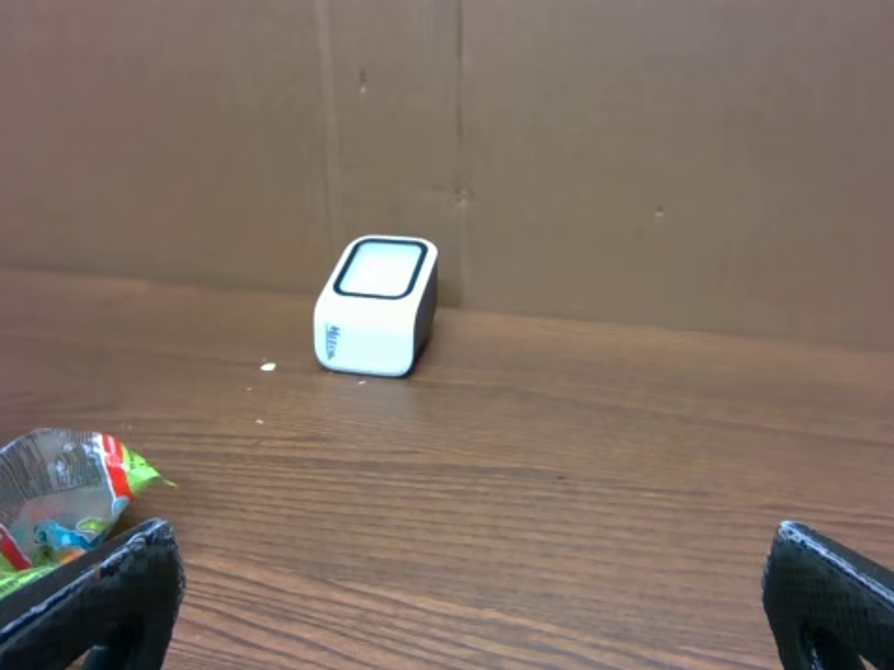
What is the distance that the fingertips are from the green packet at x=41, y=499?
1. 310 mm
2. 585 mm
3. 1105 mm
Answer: 1.
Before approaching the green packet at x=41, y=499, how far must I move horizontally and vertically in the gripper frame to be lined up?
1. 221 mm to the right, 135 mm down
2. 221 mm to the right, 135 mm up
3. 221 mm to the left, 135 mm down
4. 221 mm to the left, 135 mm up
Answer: 3.
